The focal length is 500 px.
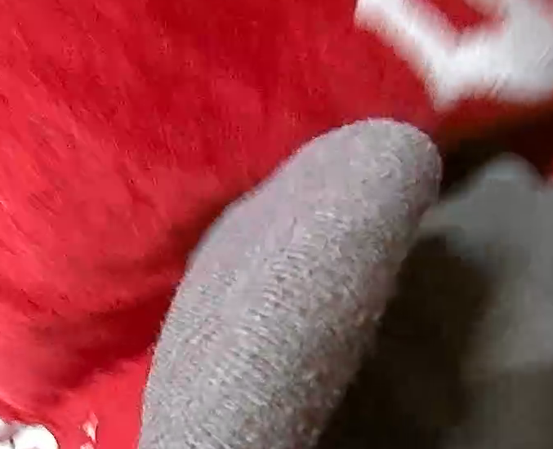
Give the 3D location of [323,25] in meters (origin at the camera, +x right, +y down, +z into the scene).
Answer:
(0.018, -0.066, 0.158)

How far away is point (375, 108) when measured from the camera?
177 millimetres

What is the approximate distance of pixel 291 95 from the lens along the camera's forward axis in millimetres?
178

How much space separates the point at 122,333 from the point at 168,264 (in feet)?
0.375

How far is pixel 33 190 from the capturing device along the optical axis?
221 millimetres

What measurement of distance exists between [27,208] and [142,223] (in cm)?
6.1

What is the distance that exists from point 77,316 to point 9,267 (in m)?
0.065

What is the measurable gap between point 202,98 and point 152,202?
0.061m

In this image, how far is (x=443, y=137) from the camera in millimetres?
184

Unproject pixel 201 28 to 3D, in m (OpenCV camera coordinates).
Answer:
(-0.022, -0.068, 0.163)

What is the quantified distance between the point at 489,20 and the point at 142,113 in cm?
13.1

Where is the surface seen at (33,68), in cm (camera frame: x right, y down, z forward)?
(-9.0, -6.6, 17.6)

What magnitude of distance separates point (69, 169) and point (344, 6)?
0.445 ft

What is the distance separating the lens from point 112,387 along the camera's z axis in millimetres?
442

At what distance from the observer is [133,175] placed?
20.9cm

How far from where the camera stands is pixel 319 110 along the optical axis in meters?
0.181

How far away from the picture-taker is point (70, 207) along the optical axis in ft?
0.743

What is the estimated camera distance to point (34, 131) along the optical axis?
198 mm
